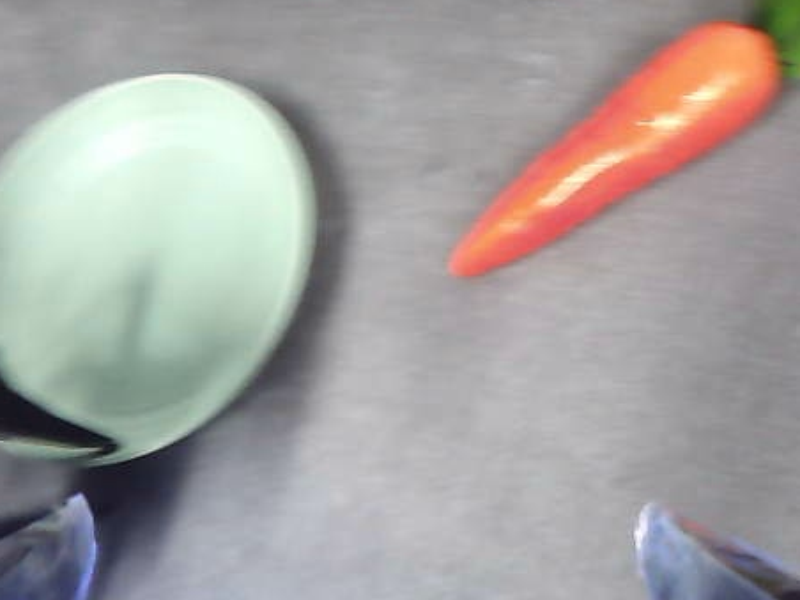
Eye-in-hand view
sideways and up-down end effector shift to the carrot	right by 98 millimeters, then up by 49 millimeters
fingertips to the green plate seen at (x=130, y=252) along approach axis	290 millimeters
gripper advance to level with the carrot	206 millimeters
side offset from the fingertips to the green plate	left by 123 millimeters
